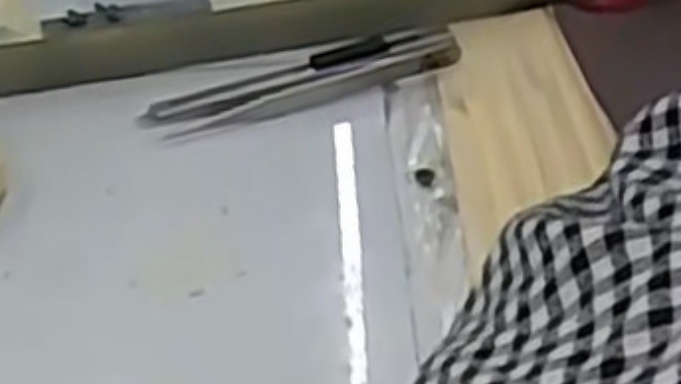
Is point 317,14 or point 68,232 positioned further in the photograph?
point 317,14

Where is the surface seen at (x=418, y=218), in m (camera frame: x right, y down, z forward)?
(0.027, 0.009, 0.453)

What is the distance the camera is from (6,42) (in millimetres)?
523

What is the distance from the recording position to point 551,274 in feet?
0.96

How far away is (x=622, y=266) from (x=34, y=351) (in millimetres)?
204

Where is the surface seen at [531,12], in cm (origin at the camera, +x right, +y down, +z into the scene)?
(8.1, -7.7, 56.3)

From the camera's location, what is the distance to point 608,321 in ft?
0.86

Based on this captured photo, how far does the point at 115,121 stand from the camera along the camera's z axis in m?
0.51

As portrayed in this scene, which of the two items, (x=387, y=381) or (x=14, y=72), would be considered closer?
(x=387, y=381)

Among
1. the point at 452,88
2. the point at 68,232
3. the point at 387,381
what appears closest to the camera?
the point at 387,381

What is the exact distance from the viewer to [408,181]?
471 mm

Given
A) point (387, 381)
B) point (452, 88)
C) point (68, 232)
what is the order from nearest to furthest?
point (387, 381) < point (68, 232) < point (452, 88)

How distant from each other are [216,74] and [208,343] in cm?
16.6

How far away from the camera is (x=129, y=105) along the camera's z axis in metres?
0.52

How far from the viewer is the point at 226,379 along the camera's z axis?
0.39m

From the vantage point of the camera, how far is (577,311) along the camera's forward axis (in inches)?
10.86

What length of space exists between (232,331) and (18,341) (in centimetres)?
6.7

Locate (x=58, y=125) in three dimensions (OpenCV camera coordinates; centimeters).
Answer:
(-11.0, -2.6, 50.9)

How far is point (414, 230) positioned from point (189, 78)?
0.452 feet

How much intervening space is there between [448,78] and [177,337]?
0.17m

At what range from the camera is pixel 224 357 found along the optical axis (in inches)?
15.72

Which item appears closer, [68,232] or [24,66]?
[68,232]

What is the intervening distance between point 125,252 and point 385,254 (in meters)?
0.09
